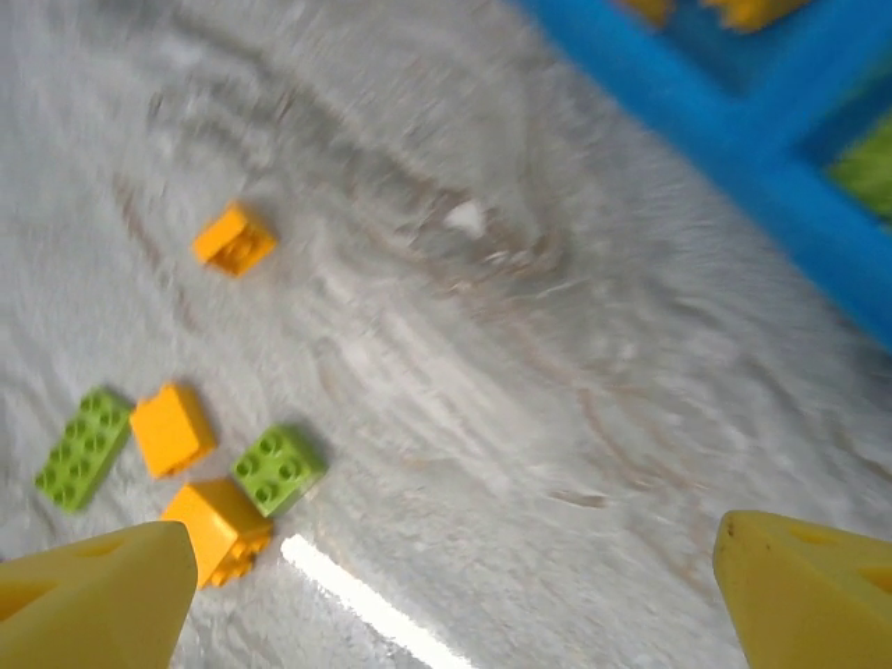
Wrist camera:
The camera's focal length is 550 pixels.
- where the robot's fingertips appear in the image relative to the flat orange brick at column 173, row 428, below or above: Below.
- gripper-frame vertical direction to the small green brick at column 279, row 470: Down.
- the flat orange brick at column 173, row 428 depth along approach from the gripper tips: 17 cm.
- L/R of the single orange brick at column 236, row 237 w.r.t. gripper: Left.
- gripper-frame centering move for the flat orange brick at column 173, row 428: 14 cm to the left, 9 cm down.
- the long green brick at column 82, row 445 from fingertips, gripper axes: 20 cm to the left, 11 cm down, 17 cm forward.
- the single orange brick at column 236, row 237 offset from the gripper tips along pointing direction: 21 cm.
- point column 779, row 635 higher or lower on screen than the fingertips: Lower.
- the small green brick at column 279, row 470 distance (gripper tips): 19 cm.
